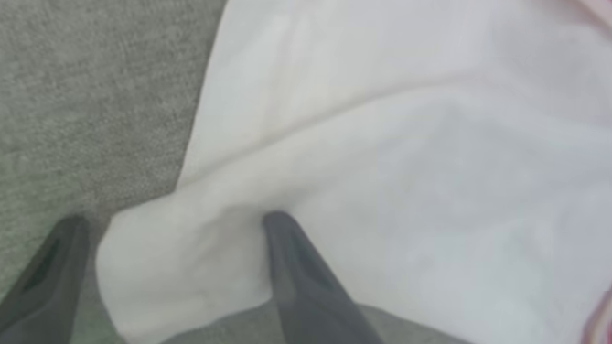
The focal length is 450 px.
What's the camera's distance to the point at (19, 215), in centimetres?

Looks like 8.1 cm.

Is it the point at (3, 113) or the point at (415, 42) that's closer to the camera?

The point at (3, 113) is the nearer one.

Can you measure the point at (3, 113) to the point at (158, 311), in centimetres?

My estimate is 5.3 cm.

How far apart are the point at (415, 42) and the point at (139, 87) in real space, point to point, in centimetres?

Close to 6.5 cm.

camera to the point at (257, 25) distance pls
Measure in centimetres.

It's roughly 9.7 cm from the lens.

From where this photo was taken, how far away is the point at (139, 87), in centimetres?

Approximately 8.9 cm.

